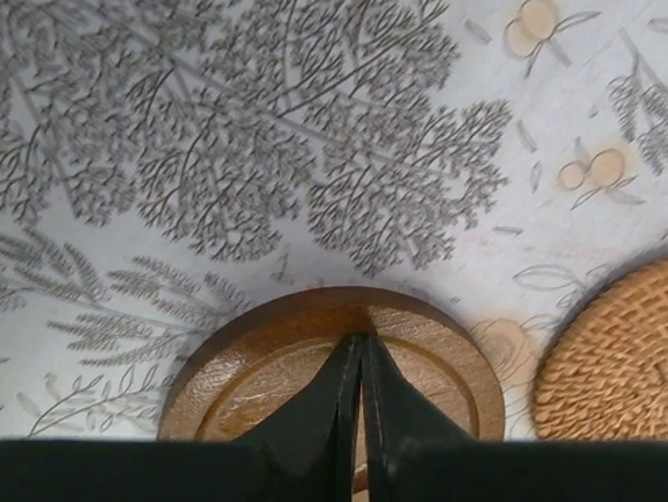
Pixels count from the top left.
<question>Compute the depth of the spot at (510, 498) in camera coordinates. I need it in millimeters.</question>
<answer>Looks like 31 millimeters.</answer>
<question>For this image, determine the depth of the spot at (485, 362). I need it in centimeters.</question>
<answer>It's roughly 16.0 centimeters from the lens.</answer>
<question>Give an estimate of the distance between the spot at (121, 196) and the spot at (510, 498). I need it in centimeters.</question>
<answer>Approximately 12.2 centimeters.</answer>
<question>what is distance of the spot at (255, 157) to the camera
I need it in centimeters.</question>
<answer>About 13.3 centimeters.</answer>
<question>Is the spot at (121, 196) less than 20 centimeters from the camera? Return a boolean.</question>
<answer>True</answer>
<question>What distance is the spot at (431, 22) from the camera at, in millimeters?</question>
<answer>Approximately 126 millimeters.</answer>
